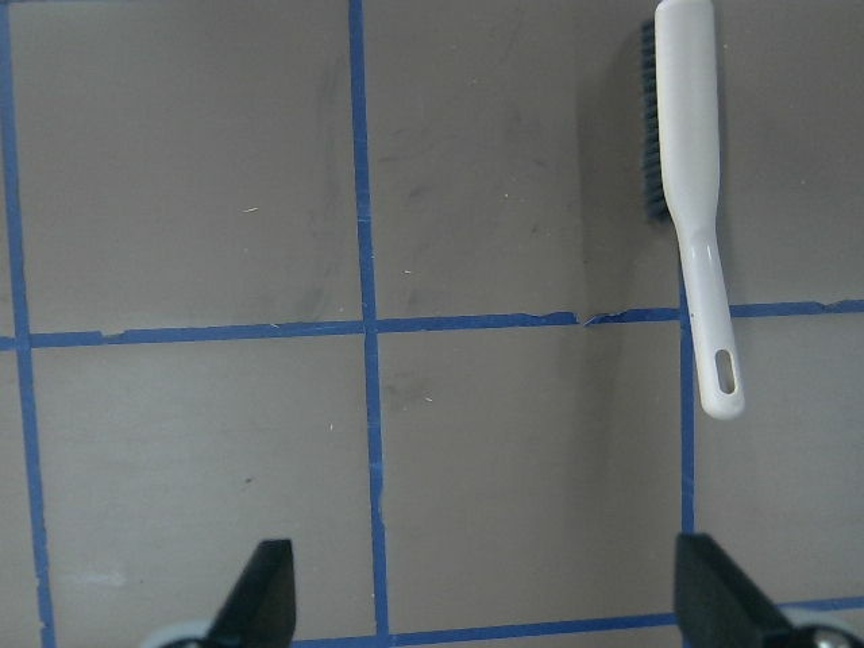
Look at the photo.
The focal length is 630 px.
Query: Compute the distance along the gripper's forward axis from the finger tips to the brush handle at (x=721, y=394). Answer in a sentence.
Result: Along the gripper's pointing direction, the brush handle at (x=721, y=394) lies ahead of the fingertips by 0.224m.
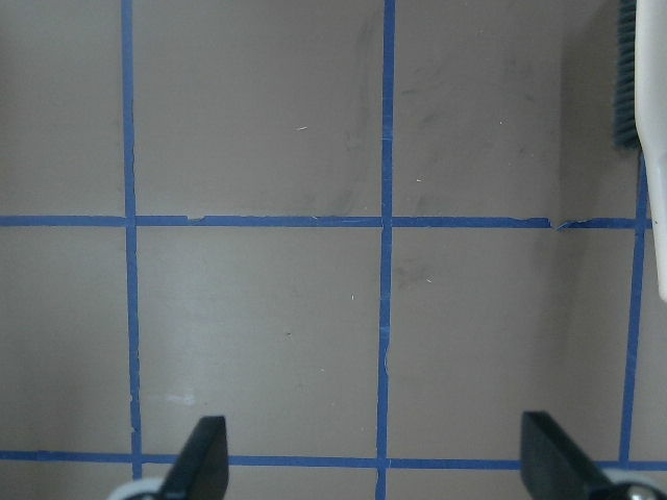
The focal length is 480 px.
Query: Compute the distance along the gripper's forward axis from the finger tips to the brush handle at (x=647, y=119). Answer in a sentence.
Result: Along the gripper's pointing direction, the brush handle at (x=647, y=119) lies ahead of the fingertips by 0.249m.
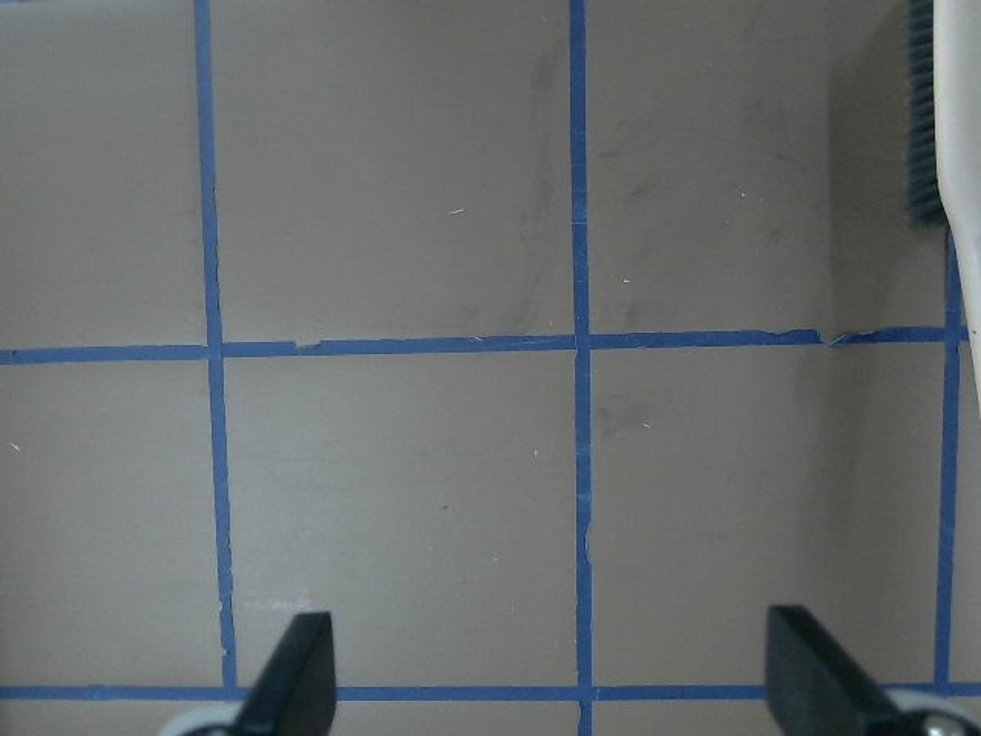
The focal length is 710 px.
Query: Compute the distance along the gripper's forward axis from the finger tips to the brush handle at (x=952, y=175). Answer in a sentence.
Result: Along the gripper's pointing direction, the brush handle at (x=952, y=175) lies ahead of the fingertips by 0.255m.
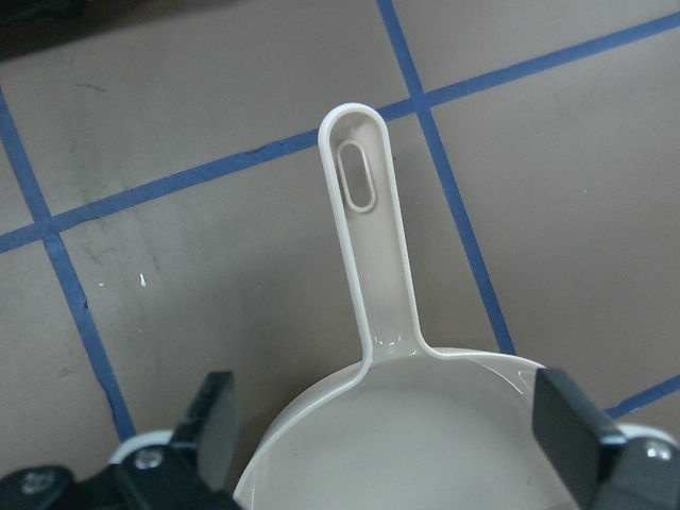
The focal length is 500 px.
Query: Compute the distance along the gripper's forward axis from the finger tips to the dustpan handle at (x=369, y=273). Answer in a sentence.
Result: Along the gripper's pointing direction, the dustpan handle at (x=369, y=273) lies ahead of the fingertips by 0.158m.
